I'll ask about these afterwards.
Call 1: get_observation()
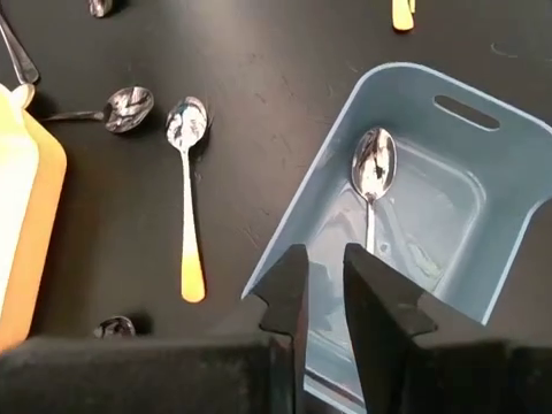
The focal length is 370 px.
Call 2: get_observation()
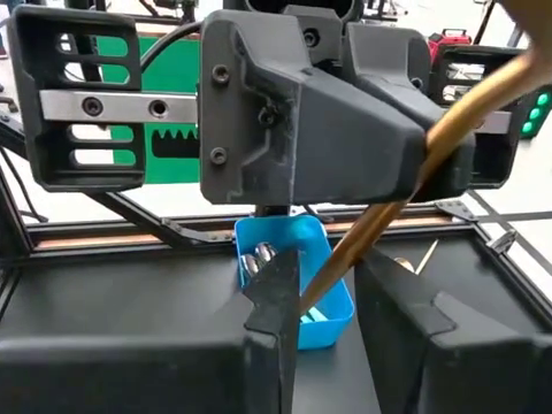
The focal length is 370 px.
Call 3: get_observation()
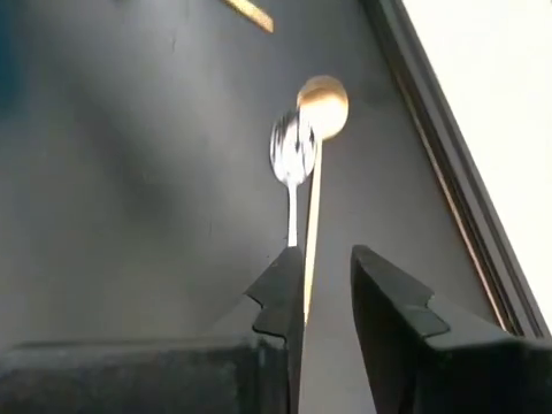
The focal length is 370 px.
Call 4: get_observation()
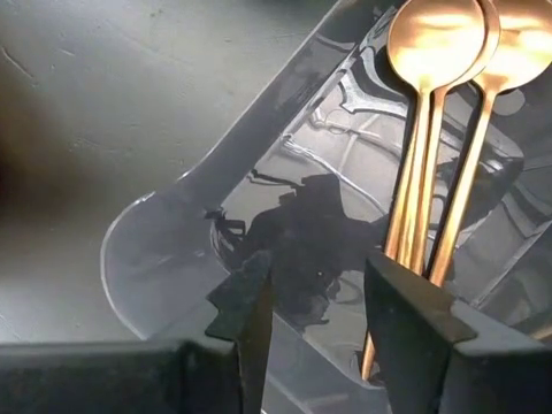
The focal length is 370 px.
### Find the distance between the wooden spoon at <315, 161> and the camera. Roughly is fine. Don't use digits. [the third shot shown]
Twenty-nine centimetres.

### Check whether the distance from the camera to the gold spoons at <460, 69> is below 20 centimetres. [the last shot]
Yep.

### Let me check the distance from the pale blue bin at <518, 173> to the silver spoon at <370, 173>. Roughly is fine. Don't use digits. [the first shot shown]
Ten centimetres.

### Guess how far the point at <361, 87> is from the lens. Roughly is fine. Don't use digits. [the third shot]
Thirty centimetres.

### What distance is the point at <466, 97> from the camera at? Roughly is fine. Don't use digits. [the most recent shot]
Eighteen centimetres.

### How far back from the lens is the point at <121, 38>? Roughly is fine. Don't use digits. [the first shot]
Thirty-four centimetres.

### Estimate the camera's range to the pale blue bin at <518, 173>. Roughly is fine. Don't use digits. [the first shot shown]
Twenty-five centimetres.

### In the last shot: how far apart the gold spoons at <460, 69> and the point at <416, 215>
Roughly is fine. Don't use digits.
Seven centimetres.

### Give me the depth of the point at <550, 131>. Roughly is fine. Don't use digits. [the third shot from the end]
Three hundred sixty centimetres.

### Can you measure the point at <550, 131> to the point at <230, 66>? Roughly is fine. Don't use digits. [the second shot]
Four hundred forty-eight centimetres.

